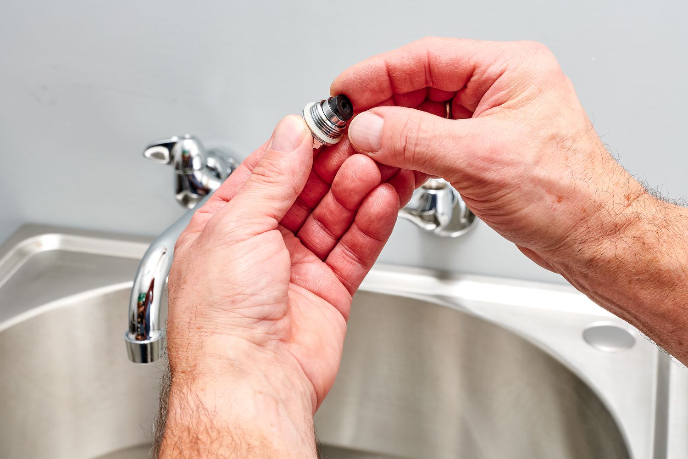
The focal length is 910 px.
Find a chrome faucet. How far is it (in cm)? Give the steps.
Position in the image: (162, 250)
Endpoints: (133, 360), (199, 141)
Apparent size = sqrt((199 - 133)**2 + (360 - 141)**2) = 229 px
Actual size ~ 14.0 cm
Distance from the camera = focal length * actual size / apparent size = 910 * 14.0 / 229 = 55.6 cm
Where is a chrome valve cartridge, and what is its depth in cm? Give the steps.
Position in the image: (328, 119)
Endpoints: (313, 147), (346, 96)
Apparent size = sqrt((346 - 313)**2 + (147 - 96)**2) = 61 px
Actual size ~ 3.5 cm
Distance from the camera = focal length * actual size / apparent size = 910 * 3.5 / 61 = 52.2 cm
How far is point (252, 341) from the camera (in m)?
0.493
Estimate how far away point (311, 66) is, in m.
0.623
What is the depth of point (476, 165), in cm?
48.4
